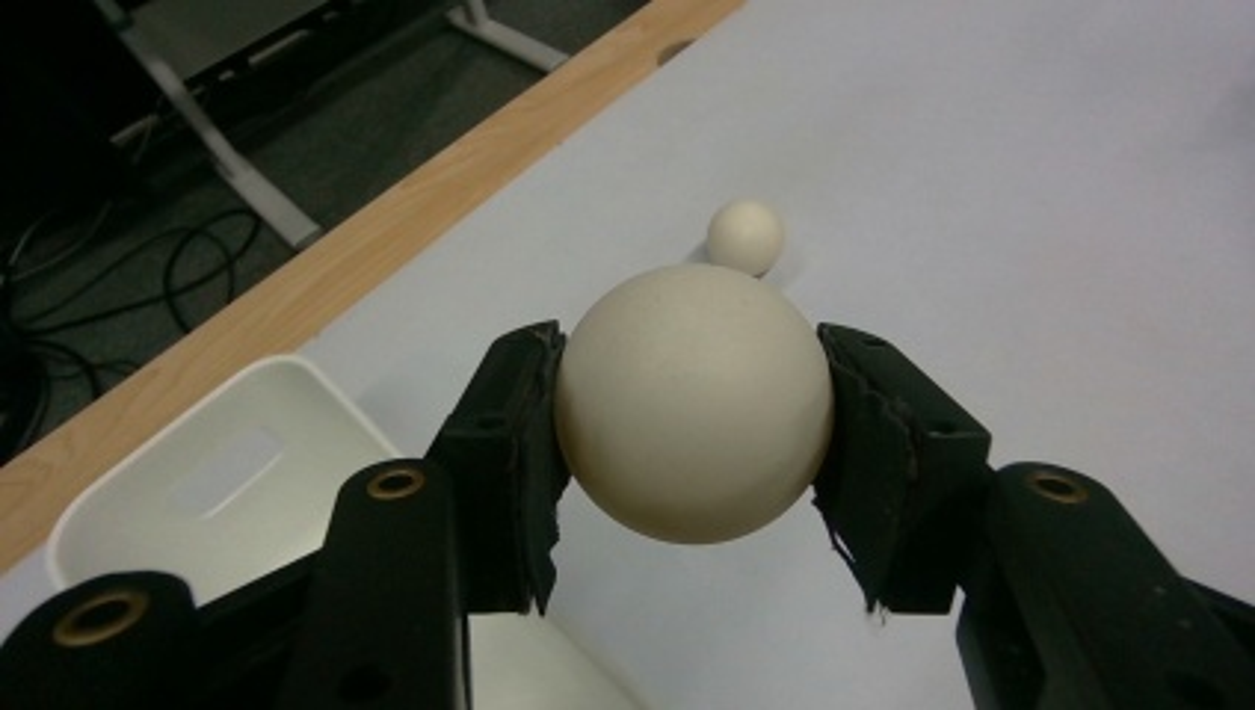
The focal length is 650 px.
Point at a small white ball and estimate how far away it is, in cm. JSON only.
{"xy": [747, 226], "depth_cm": 32.2}
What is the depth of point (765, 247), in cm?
32.4
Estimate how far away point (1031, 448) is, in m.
0.272
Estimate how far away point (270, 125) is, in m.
1.734
